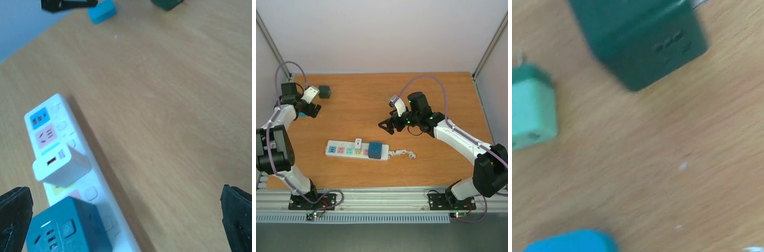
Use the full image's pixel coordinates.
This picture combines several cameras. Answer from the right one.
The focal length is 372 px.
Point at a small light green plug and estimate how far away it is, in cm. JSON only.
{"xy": [517, 109], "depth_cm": 22.4}
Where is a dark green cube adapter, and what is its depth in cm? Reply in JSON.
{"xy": [637, 12], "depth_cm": 17.8}
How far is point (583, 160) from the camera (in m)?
0.233
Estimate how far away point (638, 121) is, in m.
0.229
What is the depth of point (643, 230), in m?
0.212
